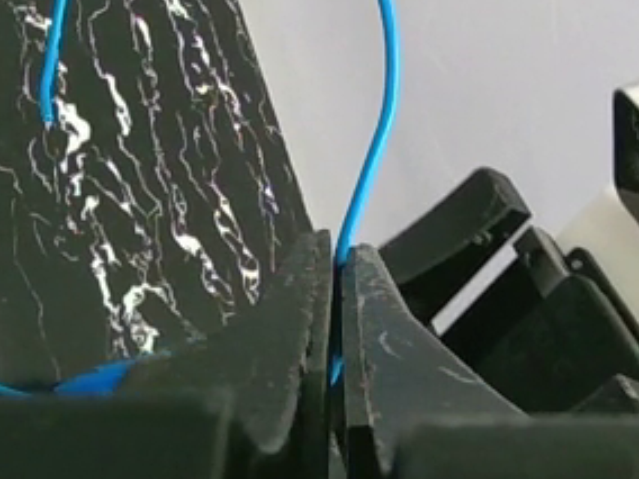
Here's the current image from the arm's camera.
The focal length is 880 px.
**Question:** Distance from the point at 237,219 to the point at 435,374 in metres? No need to be exact.
**Answer:** 0.71m

**Question:** How far is the point at 64,111 from me, looking through this camera in metres? No need to be exact.
**Answer:** 0.66m

**Question:** quick check: the point at 262,205 or the point at 435,374 closer to cam?
**Answer:** the point at 435,374

**Question:** So how far away from us is the point at 237,219 in this picture in metres? No need to be exact.
**Answer:** 0.80m

**Question:** how far apart the point at 217,363 and the point at 262,205
Answer in metres. No need to be exact.
**Answer:** 0.74m

**Question:** Which object lies further away from the lens, the point at 635,275 or the point at 217,363?
**Answer:** the point at 635,275

**Question:** camera to the point at 219,95 distance pls
Answer in metres. No need to be exact.
**Answer:** 0.82m

